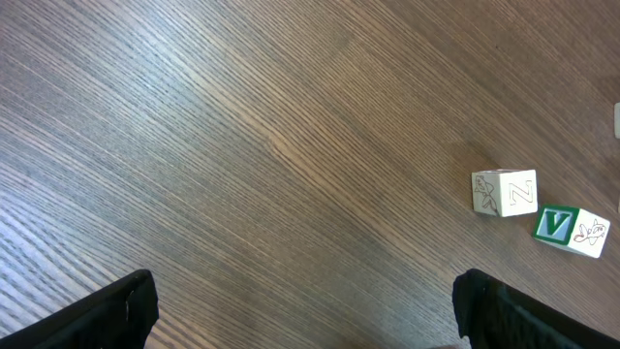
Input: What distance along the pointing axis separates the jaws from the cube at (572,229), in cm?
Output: ~11.4 centimeters
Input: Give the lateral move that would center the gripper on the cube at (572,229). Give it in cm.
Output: 18.8 centimeters right
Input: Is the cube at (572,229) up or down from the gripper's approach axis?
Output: down
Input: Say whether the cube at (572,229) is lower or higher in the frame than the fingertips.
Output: higher
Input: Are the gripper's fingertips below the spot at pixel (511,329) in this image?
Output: no
